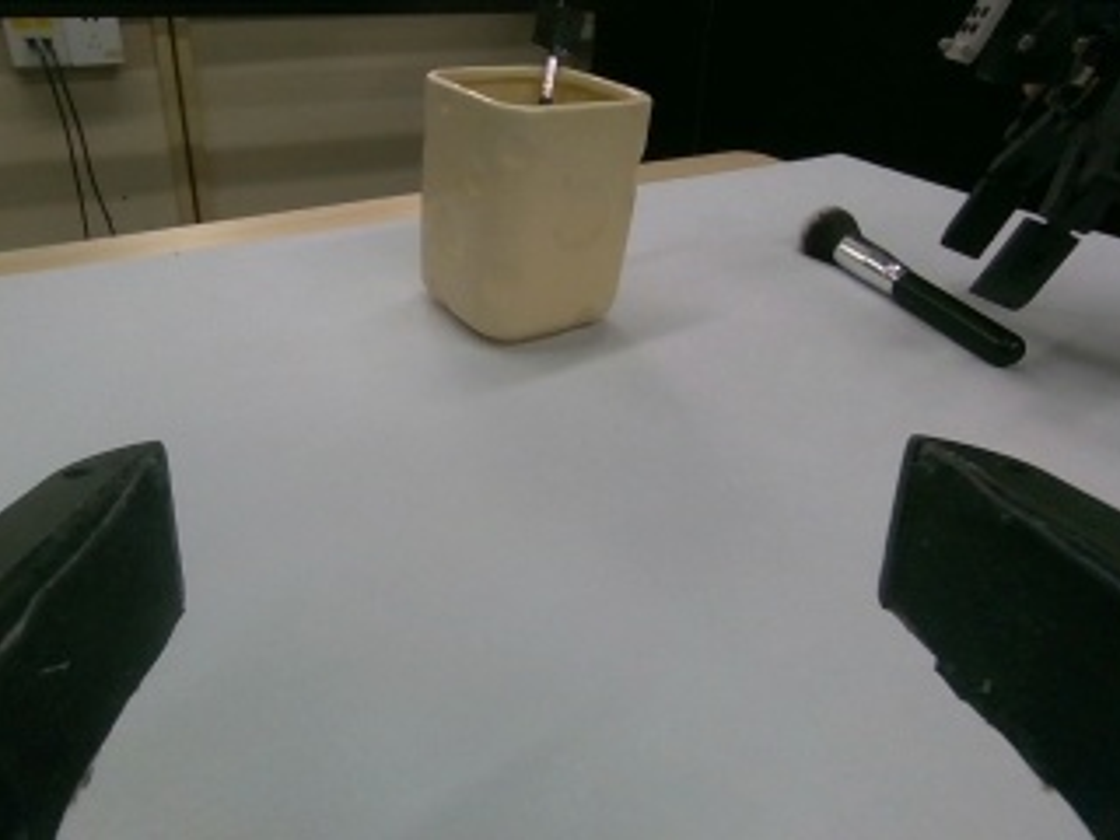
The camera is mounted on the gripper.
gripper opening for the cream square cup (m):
0.10
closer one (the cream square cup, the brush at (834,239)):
cream square cup
